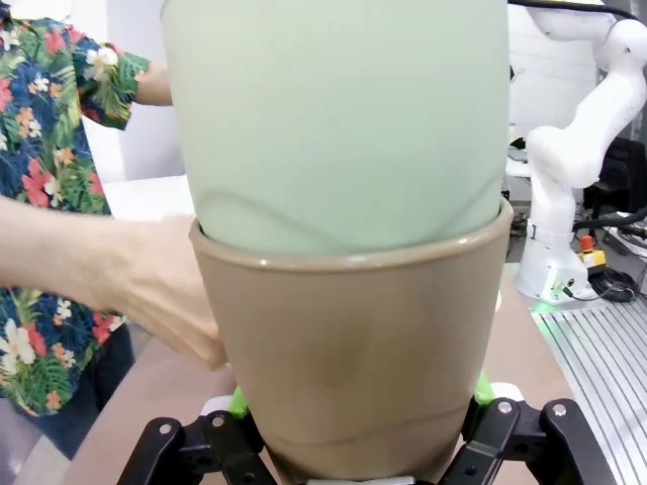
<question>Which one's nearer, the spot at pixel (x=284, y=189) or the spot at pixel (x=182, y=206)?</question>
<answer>spot at pixel (x=284, y=189)</answer>
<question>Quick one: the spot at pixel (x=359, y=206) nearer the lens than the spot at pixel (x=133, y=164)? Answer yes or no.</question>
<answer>Yes.</answer>
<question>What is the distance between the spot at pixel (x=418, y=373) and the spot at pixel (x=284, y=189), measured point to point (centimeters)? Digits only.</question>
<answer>4.8</answer>
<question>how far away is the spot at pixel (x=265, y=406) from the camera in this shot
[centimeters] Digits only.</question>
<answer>8.6</answer>
